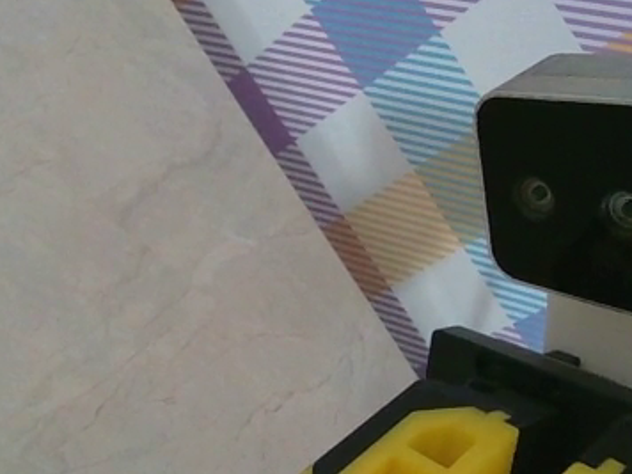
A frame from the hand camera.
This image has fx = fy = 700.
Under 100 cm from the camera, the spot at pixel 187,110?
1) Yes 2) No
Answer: 1) Yes
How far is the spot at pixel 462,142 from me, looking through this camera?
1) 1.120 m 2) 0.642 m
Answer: 2) 0.642 m
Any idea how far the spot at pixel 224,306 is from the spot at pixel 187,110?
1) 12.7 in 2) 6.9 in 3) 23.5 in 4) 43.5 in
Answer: 2) 6.9 in
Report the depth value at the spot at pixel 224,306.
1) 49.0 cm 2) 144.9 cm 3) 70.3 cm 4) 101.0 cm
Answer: 1) 49.0 cm
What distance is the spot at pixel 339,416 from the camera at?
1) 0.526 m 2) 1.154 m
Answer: 1) 0.526 m
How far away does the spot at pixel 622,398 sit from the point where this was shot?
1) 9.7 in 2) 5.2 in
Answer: 2) 5.2 in
